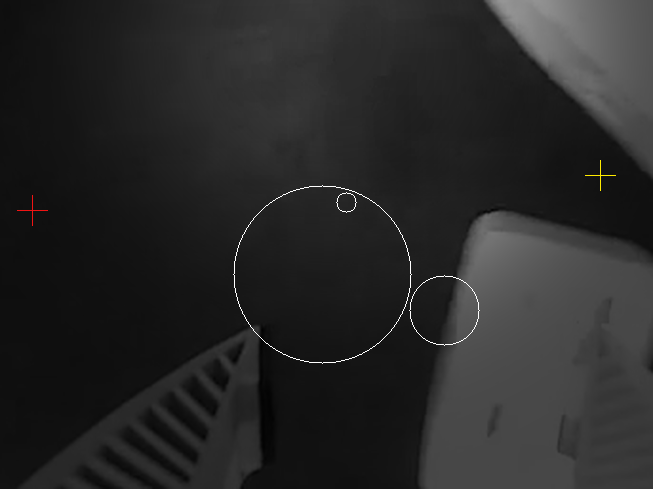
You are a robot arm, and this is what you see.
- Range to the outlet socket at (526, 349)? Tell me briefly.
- 14.4 cm.
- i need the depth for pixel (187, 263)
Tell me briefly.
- 16.5 cm from the camera.
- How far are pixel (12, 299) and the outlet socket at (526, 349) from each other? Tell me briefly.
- roughly 10.0 cm
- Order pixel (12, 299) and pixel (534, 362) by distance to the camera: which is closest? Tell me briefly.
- Pixel (534, 362), I think.
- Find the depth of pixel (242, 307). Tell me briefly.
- 16.5 cm or so.
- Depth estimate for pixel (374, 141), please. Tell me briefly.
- Somewhere near 15.5 cm.
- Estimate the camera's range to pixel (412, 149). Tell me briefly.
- Looks like 15.4 cm.
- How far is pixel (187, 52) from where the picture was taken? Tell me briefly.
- Somewhere near 15.7 cm.
